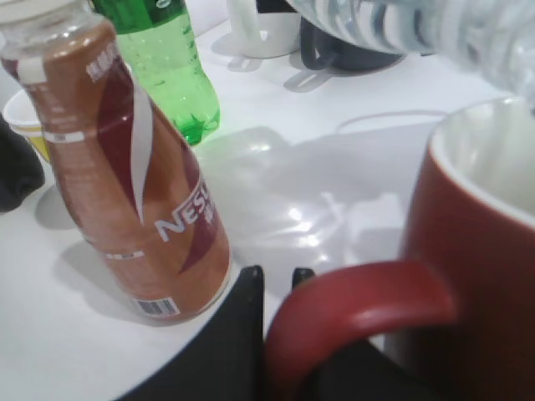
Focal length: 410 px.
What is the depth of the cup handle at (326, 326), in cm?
7.6
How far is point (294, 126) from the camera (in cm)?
32.5
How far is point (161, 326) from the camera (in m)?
0.204
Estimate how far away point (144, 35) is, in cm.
27.3
